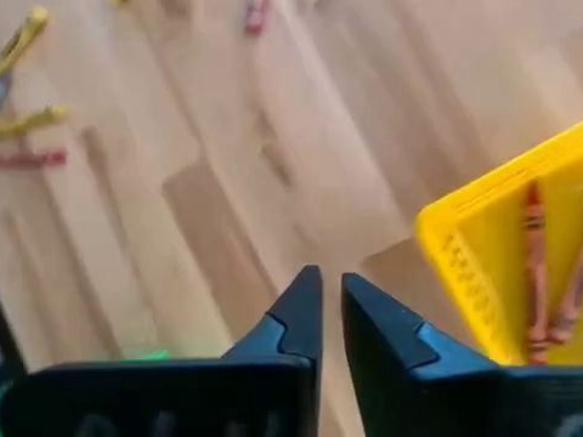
From the spot at x=220, y=283, how far is the yellow tray @ x=477, y=248, in millimeters?
155
Estimate depth: the spot at x=220, y=283. Answer in millimeters.
257
Is it the yellow tray @ x=477, y=248 or the spot at x=100, y=96 that's farther from the camera?
spot at x=100, y=96
The spot at x=49, y=233 nearer to the lens than the spot at x=261, y=260? Answer yes or no.
no
Camera-to-spot at x=363, y=191 range, in millimeters?
223
